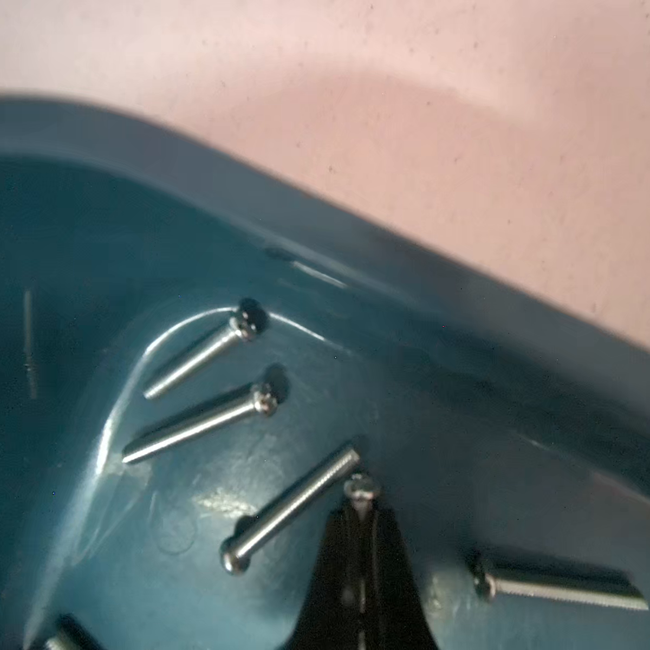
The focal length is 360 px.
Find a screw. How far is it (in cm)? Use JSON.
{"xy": [247, 543], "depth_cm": 9.7}
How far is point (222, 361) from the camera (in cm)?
9.6
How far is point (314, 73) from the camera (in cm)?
9.7
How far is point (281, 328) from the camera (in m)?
0.095
